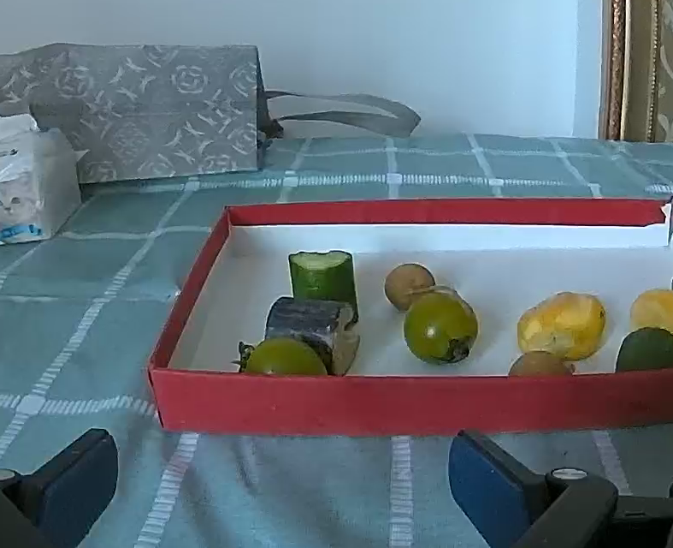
Can the camera see the red tray right now?
=> Yes.
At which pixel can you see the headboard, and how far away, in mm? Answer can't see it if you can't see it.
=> can't see it
Given the spot at column 29, row 2 and the spot at column 8, row 250, return the one farther from the camera.
=> The spot at column 29, row 2.
what depth is the spot at column 351, row 92 at
Answer in mm.
=> 868 mm.
